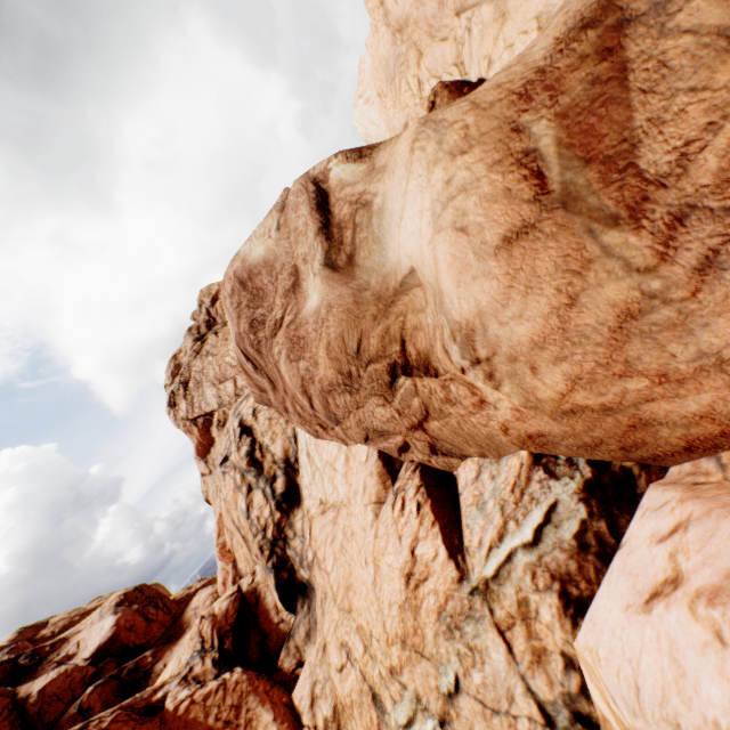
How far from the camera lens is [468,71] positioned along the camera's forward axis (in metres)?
11.0

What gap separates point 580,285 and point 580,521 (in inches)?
158

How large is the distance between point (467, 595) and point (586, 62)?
9032 millimetres

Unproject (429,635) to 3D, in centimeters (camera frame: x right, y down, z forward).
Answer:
(128, 538, 725)

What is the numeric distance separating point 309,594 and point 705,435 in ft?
40.1

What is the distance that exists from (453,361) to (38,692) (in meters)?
54.7

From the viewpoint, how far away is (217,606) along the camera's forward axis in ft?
45.0

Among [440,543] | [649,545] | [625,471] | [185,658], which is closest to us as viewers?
[649,545]

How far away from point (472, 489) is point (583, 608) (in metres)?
2.74

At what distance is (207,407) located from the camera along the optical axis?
107ft

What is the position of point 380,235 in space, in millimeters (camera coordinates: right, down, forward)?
(350, -2943, 8297)

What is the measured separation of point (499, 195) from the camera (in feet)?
17.9

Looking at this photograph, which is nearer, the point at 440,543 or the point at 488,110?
the point at 488,110

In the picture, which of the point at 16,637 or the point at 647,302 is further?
the point at 16,637

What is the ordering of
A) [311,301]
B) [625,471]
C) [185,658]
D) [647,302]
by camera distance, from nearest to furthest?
1. [647,302]
2. [625,471]
3. [311,301]
4. [185,658]

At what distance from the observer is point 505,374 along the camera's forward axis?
252 inches

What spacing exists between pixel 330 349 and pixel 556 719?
8.14 metres

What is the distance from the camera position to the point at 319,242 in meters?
9.27

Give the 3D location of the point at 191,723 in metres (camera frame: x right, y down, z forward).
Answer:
(-4.76, 9.81, 9.98)

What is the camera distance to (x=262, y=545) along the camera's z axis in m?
13.5

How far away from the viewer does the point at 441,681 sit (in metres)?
6.96

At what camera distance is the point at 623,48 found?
5320mm

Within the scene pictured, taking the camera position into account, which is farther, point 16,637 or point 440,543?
point 16,637
